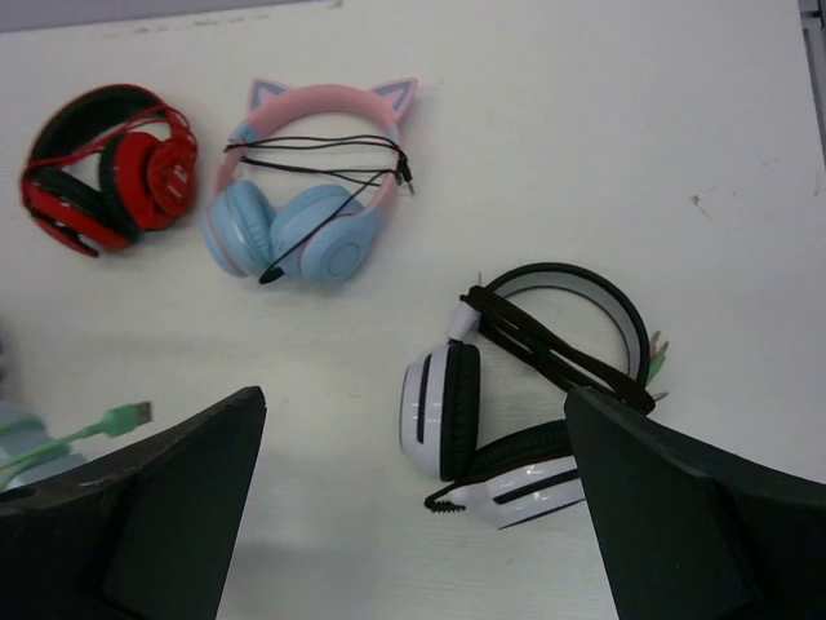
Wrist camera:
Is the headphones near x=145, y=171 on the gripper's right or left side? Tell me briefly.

Left, I think.

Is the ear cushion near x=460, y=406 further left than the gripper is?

No

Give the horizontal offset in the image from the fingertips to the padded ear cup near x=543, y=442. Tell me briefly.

Roughly 8.0 centimetres to the right.

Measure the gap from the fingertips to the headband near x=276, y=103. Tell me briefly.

Close to 43.0 centimetres.

